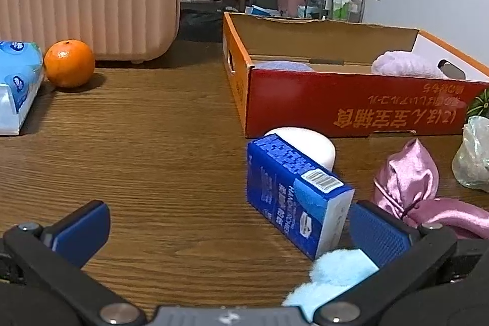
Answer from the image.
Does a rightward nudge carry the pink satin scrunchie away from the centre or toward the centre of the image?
away from the centre
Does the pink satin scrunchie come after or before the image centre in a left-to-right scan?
after
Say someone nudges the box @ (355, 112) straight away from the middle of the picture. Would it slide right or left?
right
